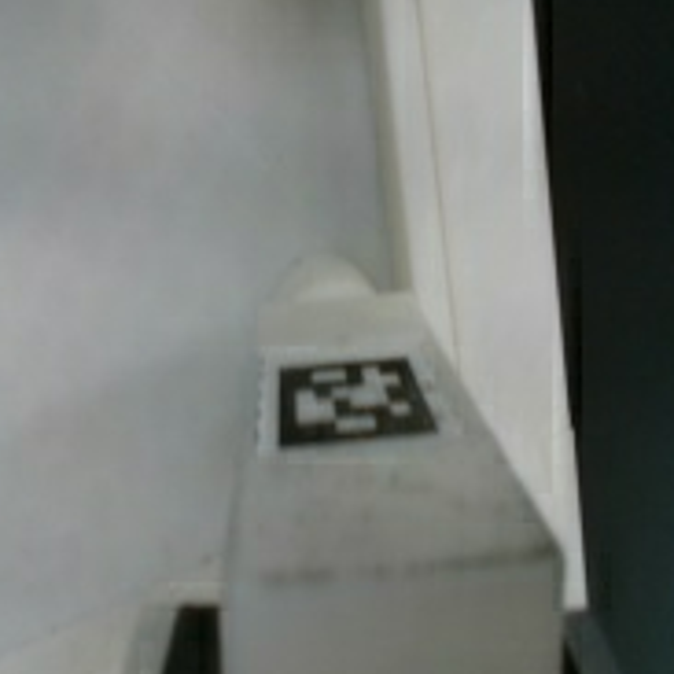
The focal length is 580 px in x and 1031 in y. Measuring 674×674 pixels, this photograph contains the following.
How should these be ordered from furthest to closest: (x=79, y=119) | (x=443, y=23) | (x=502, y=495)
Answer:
1. (x=79, y=119)
2. (x=443, y=23)
3. (x=502, y=495)

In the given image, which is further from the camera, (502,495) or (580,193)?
(580,193)

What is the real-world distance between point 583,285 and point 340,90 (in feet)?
0.216

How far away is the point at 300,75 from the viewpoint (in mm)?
133

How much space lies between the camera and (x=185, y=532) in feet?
0.473

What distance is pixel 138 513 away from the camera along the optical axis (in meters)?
0.143

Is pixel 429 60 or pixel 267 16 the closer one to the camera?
pixel 429 60

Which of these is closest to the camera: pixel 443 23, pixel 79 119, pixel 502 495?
pixel 502 495

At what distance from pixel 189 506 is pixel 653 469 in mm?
119

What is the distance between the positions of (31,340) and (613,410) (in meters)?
0.143

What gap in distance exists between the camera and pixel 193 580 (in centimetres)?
14.5

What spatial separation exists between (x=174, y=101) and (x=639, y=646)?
5.61 inches

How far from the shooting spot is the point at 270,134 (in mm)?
134

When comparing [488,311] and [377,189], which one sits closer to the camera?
[488,311]

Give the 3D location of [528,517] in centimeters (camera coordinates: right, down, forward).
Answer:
(2.0, 1.1, 6.2)

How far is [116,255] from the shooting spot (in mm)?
135

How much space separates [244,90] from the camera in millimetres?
133

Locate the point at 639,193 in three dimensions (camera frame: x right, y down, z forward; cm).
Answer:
(7.3, -2.0, 14.4)

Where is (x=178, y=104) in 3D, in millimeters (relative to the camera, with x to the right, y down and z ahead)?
(-36, -30, 132)

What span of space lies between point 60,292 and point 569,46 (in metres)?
0.123

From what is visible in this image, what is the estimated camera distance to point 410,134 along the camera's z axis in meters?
0.111

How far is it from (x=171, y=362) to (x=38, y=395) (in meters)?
0.032

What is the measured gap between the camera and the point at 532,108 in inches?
4.43
